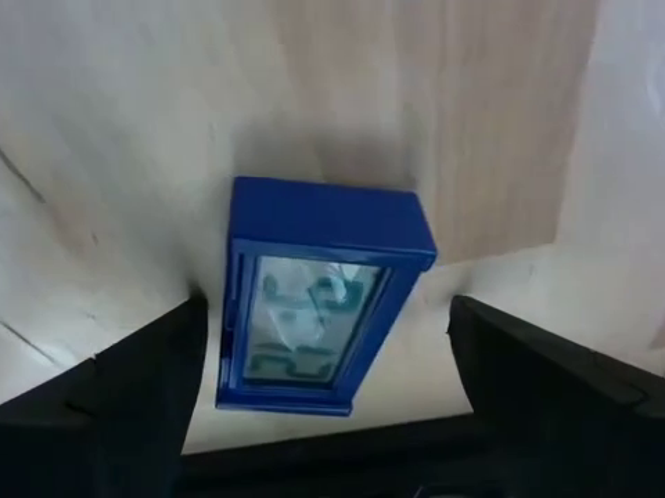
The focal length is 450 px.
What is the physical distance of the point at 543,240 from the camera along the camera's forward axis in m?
0.106

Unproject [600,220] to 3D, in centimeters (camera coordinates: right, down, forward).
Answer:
(5.8, -0.6, 10.3)

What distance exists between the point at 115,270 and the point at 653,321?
0.145 meters

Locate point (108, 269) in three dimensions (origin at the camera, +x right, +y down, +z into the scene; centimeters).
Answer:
(-5.2, 0.5, 10.0)

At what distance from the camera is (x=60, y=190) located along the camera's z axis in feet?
0.272

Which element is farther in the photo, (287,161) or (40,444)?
(287,161)

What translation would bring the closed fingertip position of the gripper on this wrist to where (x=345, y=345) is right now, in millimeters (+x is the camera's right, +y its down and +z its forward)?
(2, 4, -7)

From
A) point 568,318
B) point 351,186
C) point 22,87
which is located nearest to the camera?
point 22,87

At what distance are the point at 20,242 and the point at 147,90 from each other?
0.161ft

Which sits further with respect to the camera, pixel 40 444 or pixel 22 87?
pixel 22 87

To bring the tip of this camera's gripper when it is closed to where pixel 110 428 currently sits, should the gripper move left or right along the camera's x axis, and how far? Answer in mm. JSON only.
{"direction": "left", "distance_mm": 31}

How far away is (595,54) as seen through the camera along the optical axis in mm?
75

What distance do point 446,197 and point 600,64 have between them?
3.3 cm

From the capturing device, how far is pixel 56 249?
0.094 metres

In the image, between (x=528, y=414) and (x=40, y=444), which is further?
(x=528, y=414)

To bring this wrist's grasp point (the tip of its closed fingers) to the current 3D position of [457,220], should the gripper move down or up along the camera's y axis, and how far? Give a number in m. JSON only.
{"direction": "up", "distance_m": 0.024}

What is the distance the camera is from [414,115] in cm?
8.0

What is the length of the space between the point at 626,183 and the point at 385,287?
0.054 metres

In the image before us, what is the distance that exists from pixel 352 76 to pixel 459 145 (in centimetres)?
2.5

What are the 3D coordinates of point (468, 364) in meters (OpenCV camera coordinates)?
(0.029, 0.025, 0.100)

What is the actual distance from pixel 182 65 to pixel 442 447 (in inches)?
5.87

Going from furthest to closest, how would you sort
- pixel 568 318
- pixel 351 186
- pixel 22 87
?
pixel 568 318
pixel 351 186
pixel 22 87

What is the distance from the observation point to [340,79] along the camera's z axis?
7.3 centimetres

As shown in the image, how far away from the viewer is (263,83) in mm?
73

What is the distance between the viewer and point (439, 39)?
2.78 inches

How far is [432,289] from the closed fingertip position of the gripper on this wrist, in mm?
26

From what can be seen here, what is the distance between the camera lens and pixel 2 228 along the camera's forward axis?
8.9 centimetres
